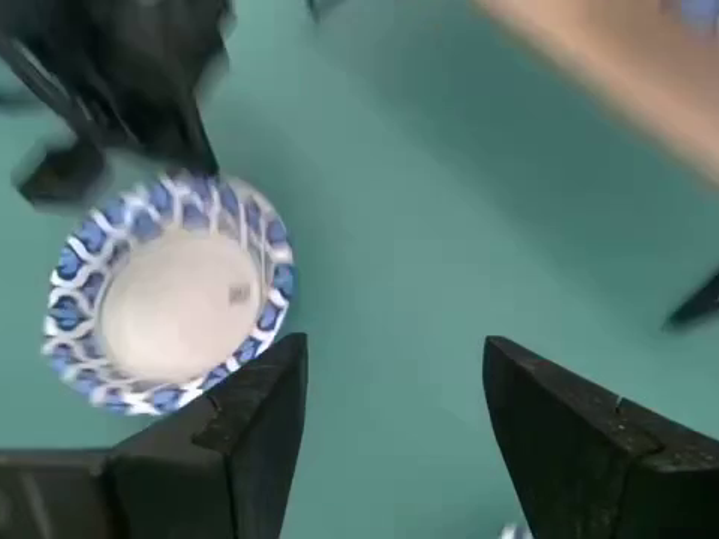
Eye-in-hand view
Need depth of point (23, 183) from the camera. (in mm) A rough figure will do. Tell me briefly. Estimated at 244 millimeters.
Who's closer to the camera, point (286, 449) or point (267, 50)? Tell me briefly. It's point (286, 449).
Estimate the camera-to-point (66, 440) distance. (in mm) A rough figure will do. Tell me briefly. Estimated at 364 millimeters.
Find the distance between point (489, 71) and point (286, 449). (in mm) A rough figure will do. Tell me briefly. My estimate is 395 millimeters.
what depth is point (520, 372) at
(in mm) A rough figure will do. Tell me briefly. 84 millimeters from the camera.
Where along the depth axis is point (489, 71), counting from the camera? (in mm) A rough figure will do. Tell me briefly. About 406 millimeters.
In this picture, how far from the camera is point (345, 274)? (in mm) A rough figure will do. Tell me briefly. It's roughly 363 millimeters from the lens.
